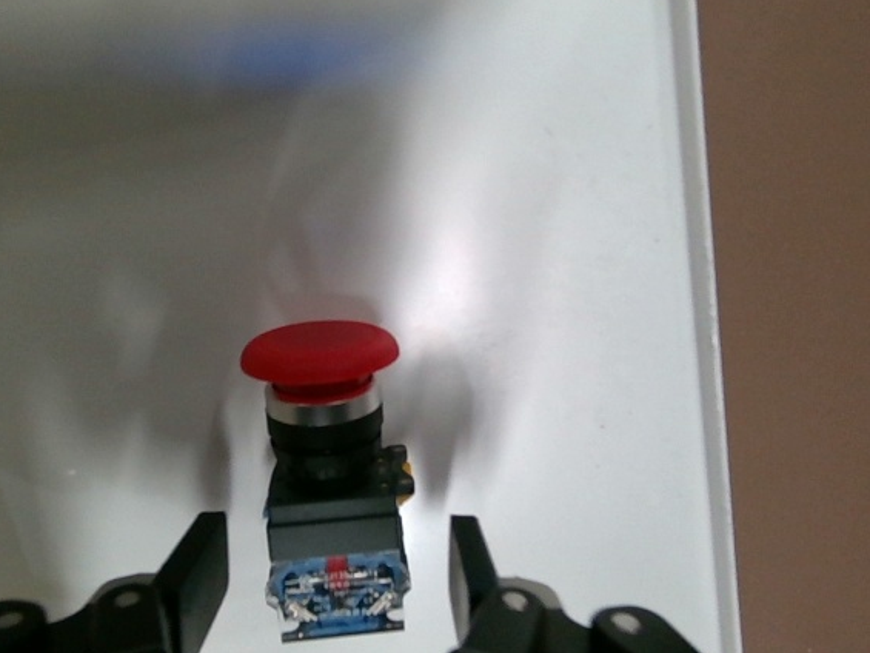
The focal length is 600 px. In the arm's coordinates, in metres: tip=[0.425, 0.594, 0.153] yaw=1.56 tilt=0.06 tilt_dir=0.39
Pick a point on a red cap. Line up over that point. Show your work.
Red cap: at (313, 361)
Spot straight below the gripper: (341, 545)
Offset right in the picture ≈ -0.005 m
Offset up in the picture ≈ 0.055 m
Picture right, in the arm's axes = (cos(yaw), sin(yaw)) = (cos(1.56), sin(1.56)) = (0.011, 1.000)
Picture up, in the arm's axes = (-sin(yaw), cos(yaw)) = (-1.000, 0.011)
Move = offset right × picture right + offset up × picture up = -0.005 × (0.011, 1.000) + 0.055 × (-1.000, 0.011) = (-0.055, -0.004) m
Goal = tip + move = (0.425, 0.594) + (-0.055, -0.004) = (0.370, 0.590) m
Distance to move = √((-0.055)² + (-0.004)²) = 0.055 m
Lined up to begin with (within 0.02 m)? 0.055 ≥ 0.02, so no
